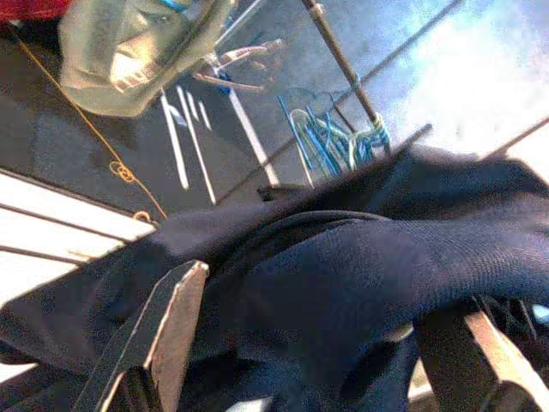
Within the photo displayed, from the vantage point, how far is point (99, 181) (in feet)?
3.741

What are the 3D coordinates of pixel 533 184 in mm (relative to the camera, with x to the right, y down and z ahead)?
(84, -7, 115)

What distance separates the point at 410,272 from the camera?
7.9cm

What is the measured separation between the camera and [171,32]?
49.2 cm

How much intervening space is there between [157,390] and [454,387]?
63mm

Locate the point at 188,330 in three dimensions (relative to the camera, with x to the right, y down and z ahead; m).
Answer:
(-0.024, 0.033, 0.091)

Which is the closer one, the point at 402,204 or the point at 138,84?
the point at 402,204

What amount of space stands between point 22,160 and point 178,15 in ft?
2.463

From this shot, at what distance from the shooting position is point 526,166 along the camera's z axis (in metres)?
0.118

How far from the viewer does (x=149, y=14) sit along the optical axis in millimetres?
444

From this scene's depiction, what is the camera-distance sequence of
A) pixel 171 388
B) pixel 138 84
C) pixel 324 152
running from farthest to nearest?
1. pixel 324 152
2. pixel 138 84
3. pixel 171 388

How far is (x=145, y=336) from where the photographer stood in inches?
2.92

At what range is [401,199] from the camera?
129mm

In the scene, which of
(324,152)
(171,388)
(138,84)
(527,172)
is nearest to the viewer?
(171,388)

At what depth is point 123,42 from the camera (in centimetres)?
45.7

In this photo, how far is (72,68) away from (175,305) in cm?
47.0

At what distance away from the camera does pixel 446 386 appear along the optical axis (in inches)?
2.98

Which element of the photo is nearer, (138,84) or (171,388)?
(171,388)

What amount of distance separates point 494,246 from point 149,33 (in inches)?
20.23

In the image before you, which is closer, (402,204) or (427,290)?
(427,290)

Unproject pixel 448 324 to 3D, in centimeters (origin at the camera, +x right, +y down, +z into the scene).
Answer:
(3.7, 2.6, 7.6)

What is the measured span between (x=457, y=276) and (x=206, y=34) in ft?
1.817

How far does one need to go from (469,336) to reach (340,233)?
40 mm
